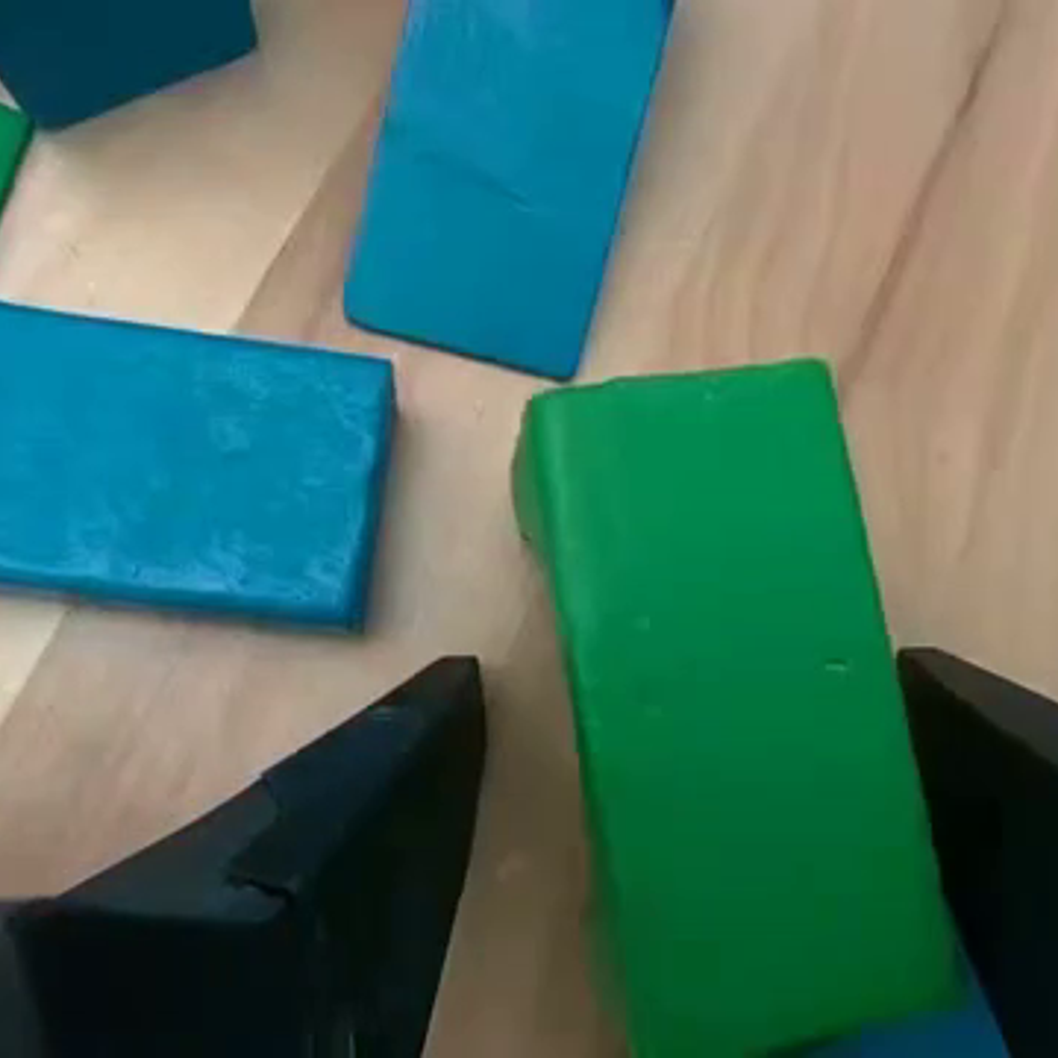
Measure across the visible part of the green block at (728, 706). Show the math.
Actual span ≈ 2.8 cm
Endpoints: (579, 740), (895, 670)
Span in the image = √((895 − 579)² + (740 − 670)²) = 324 px
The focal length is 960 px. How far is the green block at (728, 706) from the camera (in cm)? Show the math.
Distance from the camera = focal length × actual span / span in the image = 960 × 2.8 / 324 = 8.3 cm
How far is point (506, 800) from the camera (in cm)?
10.5
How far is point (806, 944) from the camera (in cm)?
7.8
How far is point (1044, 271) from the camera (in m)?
0.125
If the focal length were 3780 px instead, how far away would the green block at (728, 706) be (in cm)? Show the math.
Distance from the camera = focal length × actual span / span in the image = 3780 × 2.8 / 324 = 32.7 cm
